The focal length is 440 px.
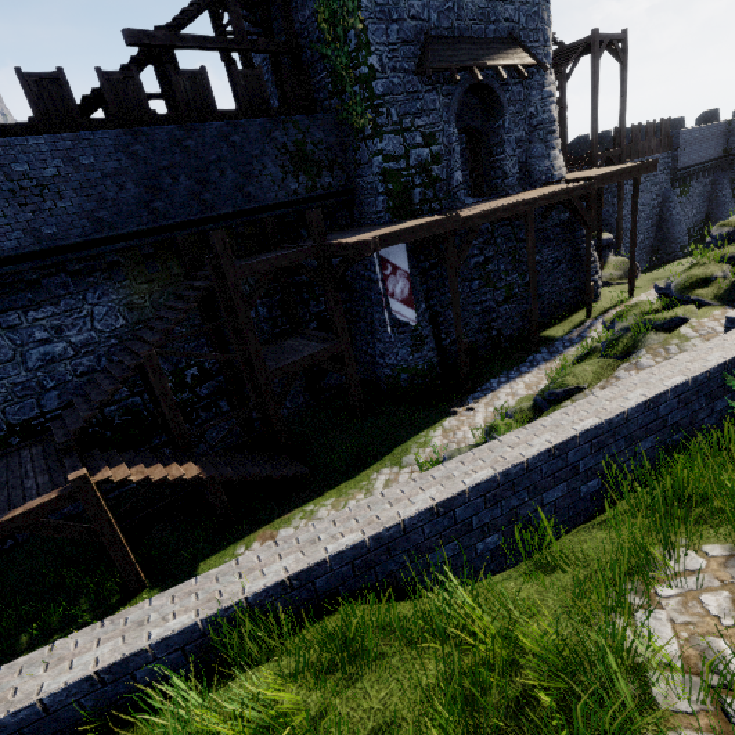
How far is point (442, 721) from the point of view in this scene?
2.26 metres

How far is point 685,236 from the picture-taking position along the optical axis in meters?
33.5

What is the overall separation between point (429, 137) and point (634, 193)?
10.3 metres

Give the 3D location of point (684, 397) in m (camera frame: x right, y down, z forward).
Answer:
(4.00, 0.39, 5.47)

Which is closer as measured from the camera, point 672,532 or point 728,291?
point 672,532

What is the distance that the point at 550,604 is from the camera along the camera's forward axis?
128 inches

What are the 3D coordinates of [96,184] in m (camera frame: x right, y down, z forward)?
(-7.33, -4.92, 12.38)

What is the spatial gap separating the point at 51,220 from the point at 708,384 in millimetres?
14670

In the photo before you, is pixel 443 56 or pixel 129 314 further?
pixel 443 56

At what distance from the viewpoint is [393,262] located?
44.1 ft

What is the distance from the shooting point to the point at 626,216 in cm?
3113

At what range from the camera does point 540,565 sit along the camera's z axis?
396 centimetres

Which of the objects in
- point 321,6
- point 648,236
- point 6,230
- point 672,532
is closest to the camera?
point 672,532

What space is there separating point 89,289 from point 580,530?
13944 mm

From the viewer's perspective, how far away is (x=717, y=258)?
14.1 metres

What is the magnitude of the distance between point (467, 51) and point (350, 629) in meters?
18.8

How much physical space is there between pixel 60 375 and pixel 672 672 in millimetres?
15032

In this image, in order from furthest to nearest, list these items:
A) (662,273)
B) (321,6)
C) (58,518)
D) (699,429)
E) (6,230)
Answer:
(662,273)
(321,6)
(58,518)
(6,230)
(699,429)

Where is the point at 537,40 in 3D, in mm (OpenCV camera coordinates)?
(6978, -13276, 18368)

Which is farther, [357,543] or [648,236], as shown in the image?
[648,236]

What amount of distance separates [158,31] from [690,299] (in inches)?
700

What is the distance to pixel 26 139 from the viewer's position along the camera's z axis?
1137 centimetres

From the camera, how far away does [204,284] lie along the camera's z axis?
11747 millimetres
